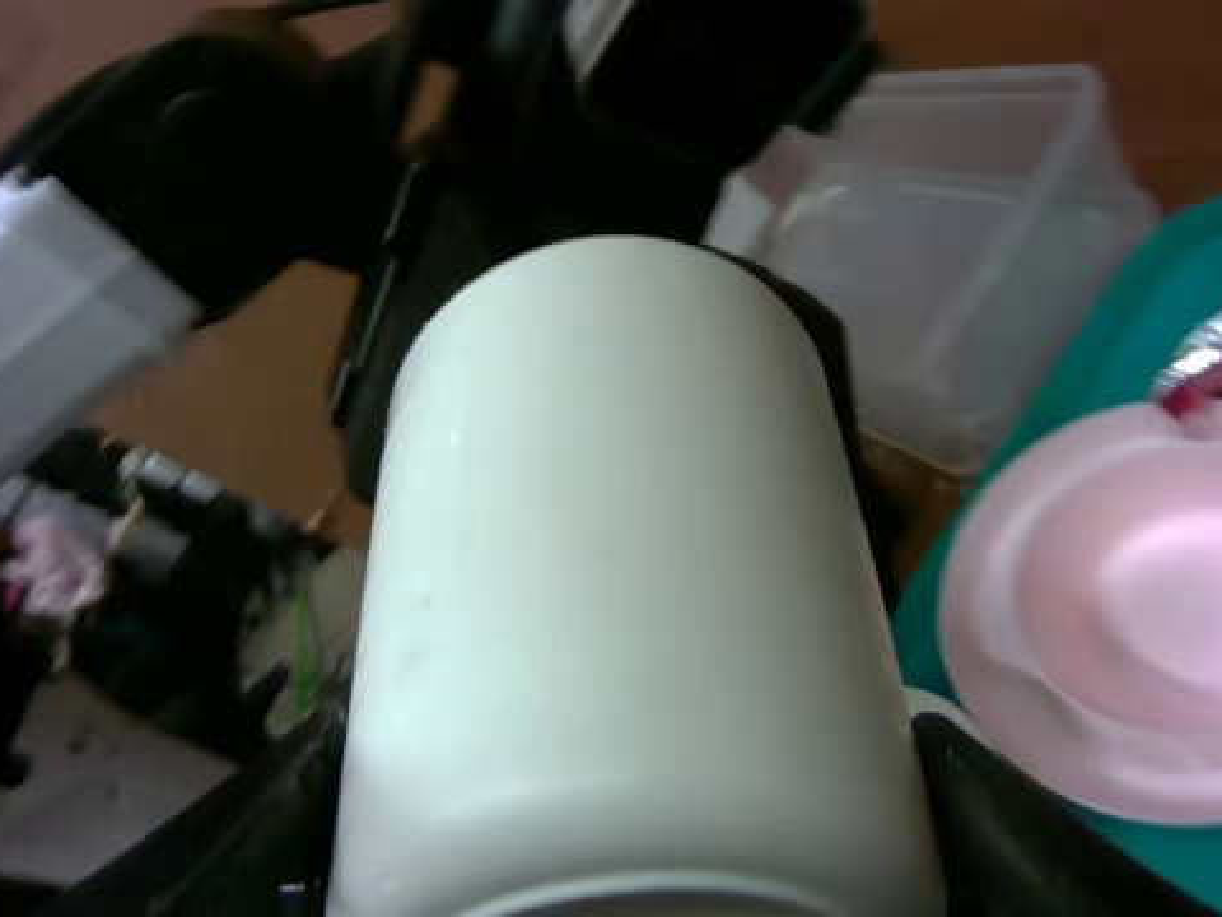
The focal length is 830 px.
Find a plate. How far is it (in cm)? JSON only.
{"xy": [1190, 587], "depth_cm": 35.0}
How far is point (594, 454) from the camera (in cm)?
8.8
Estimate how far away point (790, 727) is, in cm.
7.4
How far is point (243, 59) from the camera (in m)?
0.192
